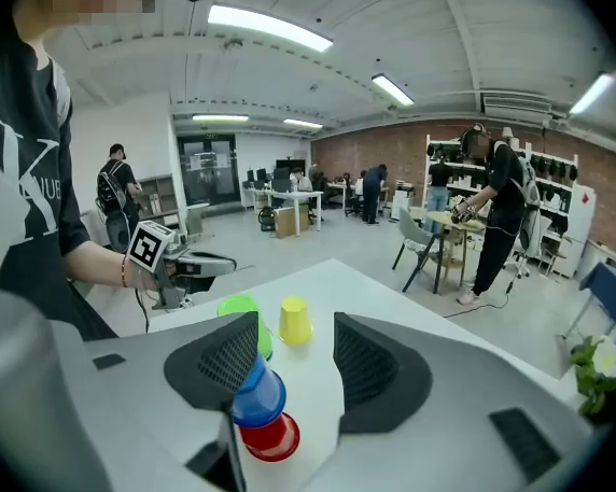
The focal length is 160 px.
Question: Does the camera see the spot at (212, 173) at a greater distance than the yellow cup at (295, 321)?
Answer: Yes.

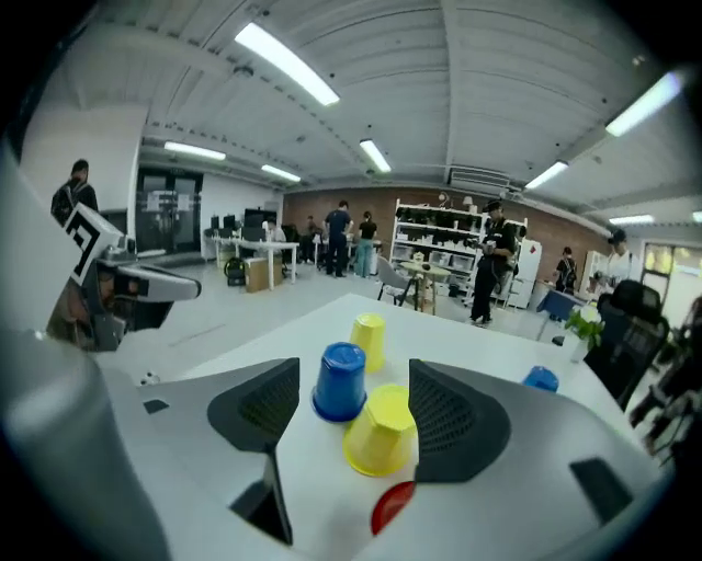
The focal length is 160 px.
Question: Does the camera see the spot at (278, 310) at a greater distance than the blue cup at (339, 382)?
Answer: Yes.

